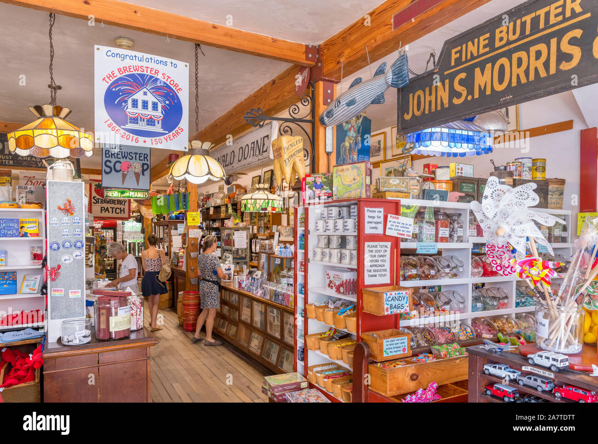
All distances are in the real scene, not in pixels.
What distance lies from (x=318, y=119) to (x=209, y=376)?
11.4 ft

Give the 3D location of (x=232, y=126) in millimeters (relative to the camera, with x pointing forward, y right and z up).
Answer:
(6305, -1037, 1476)

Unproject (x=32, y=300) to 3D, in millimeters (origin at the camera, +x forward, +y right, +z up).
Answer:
(4484, -2939, -862)

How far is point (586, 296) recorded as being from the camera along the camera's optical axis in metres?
1.98

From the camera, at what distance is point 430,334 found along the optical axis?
345 centimetres

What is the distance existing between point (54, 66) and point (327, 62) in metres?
3.19

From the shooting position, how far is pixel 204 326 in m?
7.73

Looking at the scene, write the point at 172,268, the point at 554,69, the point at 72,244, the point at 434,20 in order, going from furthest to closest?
1. the point at 172,268
2. the point at 72,244
3. the point at 434,20
4. the point at 554,69

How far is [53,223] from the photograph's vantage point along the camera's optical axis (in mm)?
3484

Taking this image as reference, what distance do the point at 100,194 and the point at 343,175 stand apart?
889 cm

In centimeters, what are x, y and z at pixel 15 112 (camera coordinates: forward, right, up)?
(662, -461, 178)

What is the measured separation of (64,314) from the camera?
352 centimetres

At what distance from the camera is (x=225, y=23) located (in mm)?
3631

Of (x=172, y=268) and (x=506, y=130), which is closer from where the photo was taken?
(x=506, y=130)

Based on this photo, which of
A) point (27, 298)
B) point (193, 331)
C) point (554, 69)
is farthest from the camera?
point (193, 331)

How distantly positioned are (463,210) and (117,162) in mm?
5548

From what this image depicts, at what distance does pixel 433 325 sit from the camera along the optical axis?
3512 millimetres

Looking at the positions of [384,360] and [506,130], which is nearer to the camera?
[384,360]

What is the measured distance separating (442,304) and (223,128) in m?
4.50

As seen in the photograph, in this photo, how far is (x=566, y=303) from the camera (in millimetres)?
1907

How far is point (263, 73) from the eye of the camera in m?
4.84

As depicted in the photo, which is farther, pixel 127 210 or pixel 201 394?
pixel 127 210

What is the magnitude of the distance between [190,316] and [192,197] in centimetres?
224
